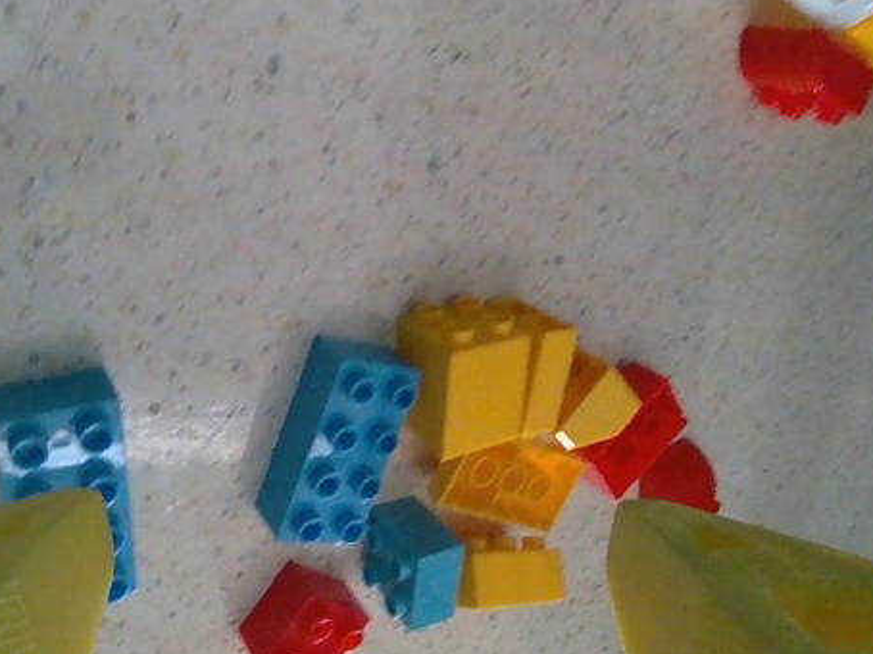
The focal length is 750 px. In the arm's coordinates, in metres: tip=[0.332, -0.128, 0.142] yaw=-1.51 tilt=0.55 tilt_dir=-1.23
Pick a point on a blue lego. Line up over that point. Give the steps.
Blue lego: pixel (354, 397)
Where the gripper would land: (112, 253)
Offset right in the picture ≈ 0.062 m
Offset up in the picture ≈ -0.051 m
Picture right, in the arm's axes = (cos(yaw), sin(yaw)) = (cos(-1.51), sin(-1.51)) = (0.061, -0.998)
Picture up, in the arm's axes = (-sin(yaw), cos(yaw)) = (0.998, 0.061)
Move = offset right × picture right + offset up × picture up = 0.062 × (0.061, -0.998) + (-0.051) × (0.998, 0.061) = (-0.047, -0.065) m
New position = tip + move = (0.332, -0.128) + (-0.047, -0.065) = (0.285, -0.193) m
Distance to move = √((-0.047)² + (-0.065)²) = 0.080 m
Lined up before moving (within 0.02 m)? 0.080 ≥ 0.02, so no
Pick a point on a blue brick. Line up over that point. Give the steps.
Blue brick: pixel (414, 554)
Where the gripper would land: (112, 253)
Offset right in the picture ≈ 0.081 m
Offset up in the picture ≈ -0.113 m
Picture right, in the arm's axes = (cos(yaw), sin(yaw)) = (cos(-1.51), sin(-1.51)) = (0.061, -0.998)
Picture up, in the arm's axes = (-sin(yaw), cos(yaw)) = (0.998, 0.061)
Move = offset right × picture right + offset up × picture up = 0.081 × (0.061, -0.998) + (-0.113) × (0.998, 0.061) = (-0.108, -0.088) m
New position = tip + move = (0.332, -0.128) + (-0.108, -0.088) = (0.224, -0.216) m
Distance to move = √((-0.108)² + (-0.088)²) = 0.139 m
Lined up before moving (within 0.02 m)? 0.139 ≥ 0.02, so no
